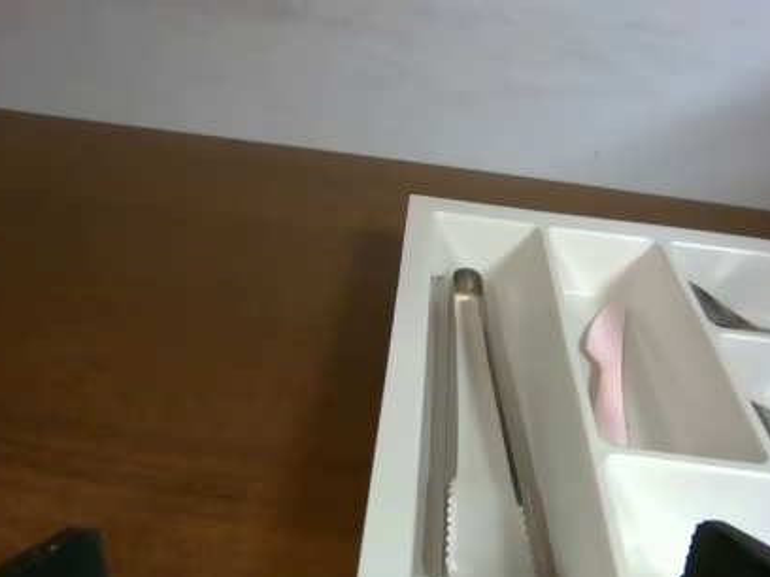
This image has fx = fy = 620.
If we only count the gripper's forward direction, how far is the pale pink utensil from the fingertips? Use millimeters. A rough figure will do.

283

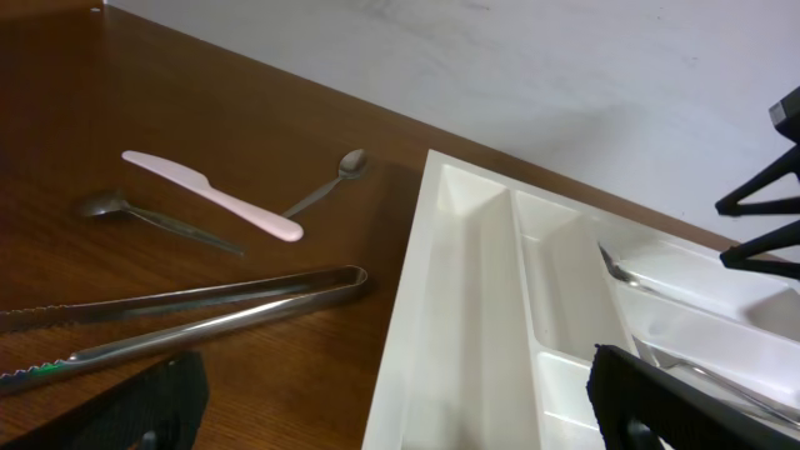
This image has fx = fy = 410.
If we only count the gripper's forward direction, how far is the spoon seen at 354,161 from the fingertips? Use millimeters. A rough figure will do.

376

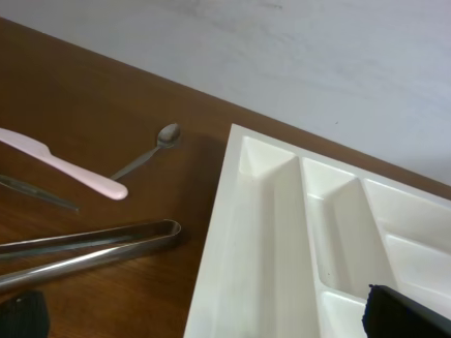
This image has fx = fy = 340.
If we only count the gripper's forward direction, how far is the spoon seen at 170,133 from the fingertips? Use millimeters. A rough figure will do.

377

